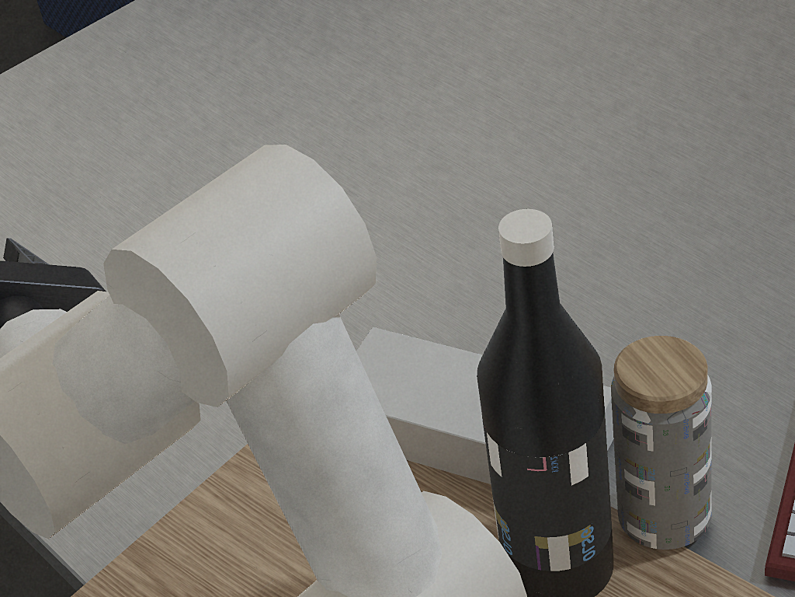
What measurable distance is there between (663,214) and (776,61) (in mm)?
237

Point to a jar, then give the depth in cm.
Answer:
(662,441), 105.1 cm

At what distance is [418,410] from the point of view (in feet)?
3.921

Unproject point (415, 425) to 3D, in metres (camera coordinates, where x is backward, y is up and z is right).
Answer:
(-1.186, -0.091, 0.013)

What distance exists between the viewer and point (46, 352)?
91.8 centimetres

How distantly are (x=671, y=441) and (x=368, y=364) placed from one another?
272mm

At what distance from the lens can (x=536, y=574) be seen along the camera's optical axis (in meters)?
1.086

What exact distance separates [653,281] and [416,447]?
0.258 metres

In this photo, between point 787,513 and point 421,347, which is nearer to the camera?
point 787,513

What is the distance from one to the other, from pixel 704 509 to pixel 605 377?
6.80 inches

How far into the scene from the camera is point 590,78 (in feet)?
5.062

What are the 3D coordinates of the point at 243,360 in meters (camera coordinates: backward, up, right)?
(-0.836, -0.031, -0.077)

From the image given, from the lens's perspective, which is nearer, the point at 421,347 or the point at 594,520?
the point at 594,520

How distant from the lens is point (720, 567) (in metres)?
1.114

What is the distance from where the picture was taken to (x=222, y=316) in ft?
2.698

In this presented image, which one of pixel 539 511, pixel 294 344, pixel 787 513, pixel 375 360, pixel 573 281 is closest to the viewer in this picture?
pixel 294 344

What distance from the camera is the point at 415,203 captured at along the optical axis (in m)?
1.440

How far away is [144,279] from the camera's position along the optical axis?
2.759ft
